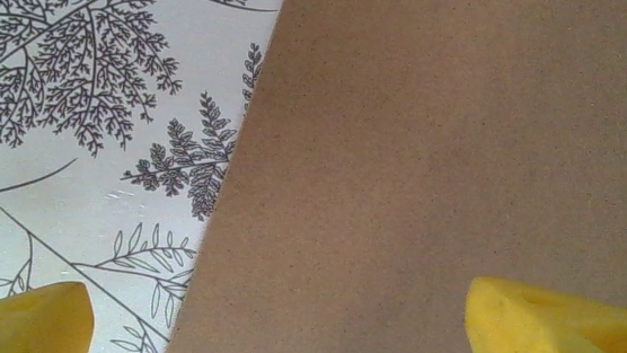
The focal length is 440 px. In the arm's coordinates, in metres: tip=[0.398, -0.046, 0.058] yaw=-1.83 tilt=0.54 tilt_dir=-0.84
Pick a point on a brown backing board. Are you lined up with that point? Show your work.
Brown backing board: at (432, 143)
Where the gripper would land: (234, 253)
Error right in the image: about 0.070 m
Error up in the image: about 0.031 m
Image right, in the arm's axes = (cos(yaw), sin(yaw)) = (cos(-1.83), sin(-1.83)) = (-0.256, -0.967)
Image up, in the arm's axes = (-sin(yaw), cos(yaw)) = (0.967, -0.256)
Move = error right * image right + error up * image up = 0.070 * (-0.256, -0.967) + 0.031 * (0.967, -0.256) = (0.012, -0.076) m
New position = tip + move = (0.398, -0.046) + (0.012, -0.076) = (0.410, -0.122) m
Distance to move = sqrt(0.012^2 + (-0.076)^2) = 0.077 m
Lined up (within 0.02 m)? 0.077 >= 0.02, so no
